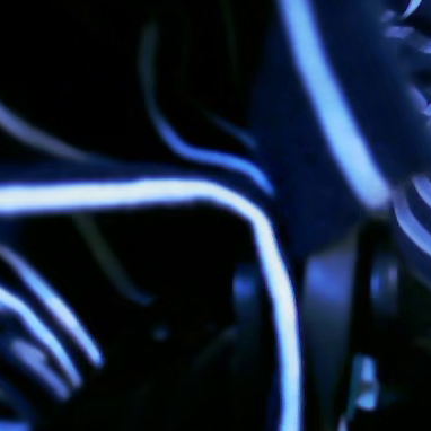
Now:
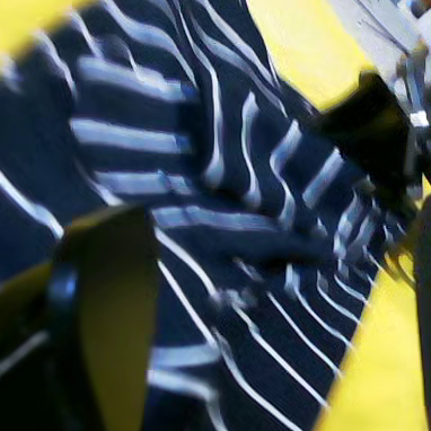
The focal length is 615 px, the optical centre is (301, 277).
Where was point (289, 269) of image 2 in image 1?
out of view
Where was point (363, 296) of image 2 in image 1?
out of view
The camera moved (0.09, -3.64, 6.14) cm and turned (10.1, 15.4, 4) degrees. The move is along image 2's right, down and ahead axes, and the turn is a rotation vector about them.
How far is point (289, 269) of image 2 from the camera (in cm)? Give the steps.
In image 1: out of view, so can't triangulate
Estimated depth ~ 32.4 cm
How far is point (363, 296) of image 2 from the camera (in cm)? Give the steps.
In image 1: out of view, so can't triangulate
Estimated depth ~ 36.5 cm
